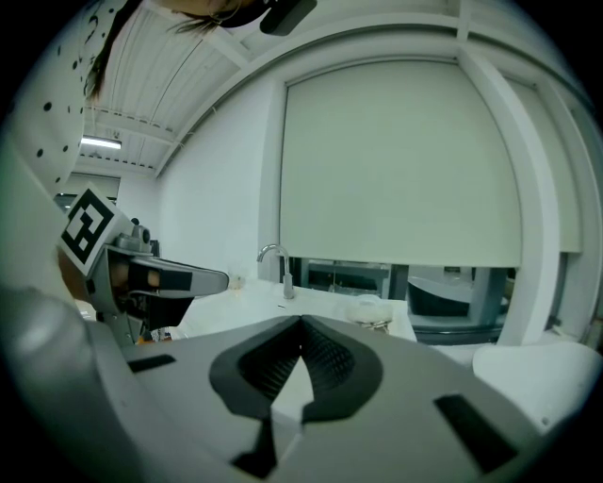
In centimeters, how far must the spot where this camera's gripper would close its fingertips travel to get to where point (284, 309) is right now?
53.1

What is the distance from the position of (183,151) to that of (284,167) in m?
2.040

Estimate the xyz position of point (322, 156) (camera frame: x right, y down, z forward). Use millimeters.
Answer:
(116, -535, 800)

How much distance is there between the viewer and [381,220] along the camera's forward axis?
67.0 cm

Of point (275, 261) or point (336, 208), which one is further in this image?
point (275, 261)

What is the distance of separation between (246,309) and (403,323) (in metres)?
0.620

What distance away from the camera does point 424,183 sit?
1.832 ft

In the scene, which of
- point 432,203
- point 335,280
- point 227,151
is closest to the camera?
point 432,203

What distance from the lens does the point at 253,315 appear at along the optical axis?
535 millimetres

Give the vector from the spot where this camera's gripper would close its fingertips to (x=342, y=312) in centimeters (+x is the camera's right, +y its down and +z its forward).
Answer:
(15.8, 22.3, 40.7)

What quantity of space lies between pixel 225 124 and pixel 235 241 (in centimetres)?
116.1

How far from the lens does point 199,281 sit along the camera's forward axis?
12.5 cm

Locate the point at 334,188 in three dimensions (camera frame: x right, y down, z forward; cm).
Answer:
(17.2, -31.0, 77.7)

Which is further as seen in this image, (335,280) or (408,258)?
(335,280)

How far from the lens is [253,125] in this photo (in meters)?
0.839

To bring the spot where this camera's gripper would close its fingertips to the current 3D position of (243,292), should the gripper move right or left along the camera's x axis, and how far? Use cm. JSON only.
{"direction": "left", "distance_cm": 32.3}

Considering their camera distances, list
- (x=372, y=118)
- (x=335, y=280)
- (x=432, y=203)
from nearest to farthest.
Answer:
(x=432, y=203), (x=372, y=118), (x=335, y=280)

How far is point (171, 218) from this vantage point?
162.1 cm

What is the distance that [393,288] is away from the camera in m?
0.689

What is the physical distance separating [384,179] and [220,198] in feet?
3.658

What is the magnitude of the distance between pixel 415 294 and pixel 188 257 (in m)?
2.355

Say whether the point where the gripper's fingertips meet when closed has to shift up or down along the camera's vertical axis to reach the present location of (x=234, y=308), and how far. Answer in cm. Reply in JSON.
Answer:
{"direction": "down", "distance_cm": 24.4}

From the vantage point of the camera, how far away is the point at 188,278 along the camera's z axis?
117 millimetres

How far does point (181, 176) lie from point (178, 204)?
15.72 inches

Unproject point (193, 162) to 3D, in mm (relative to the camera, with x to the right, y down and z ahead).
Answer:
(-1312, -945, 1307)

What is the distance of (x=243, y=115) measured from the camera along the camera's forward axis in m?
0.907

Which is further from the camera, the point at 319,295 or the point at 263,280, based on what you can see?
the point at 263,280
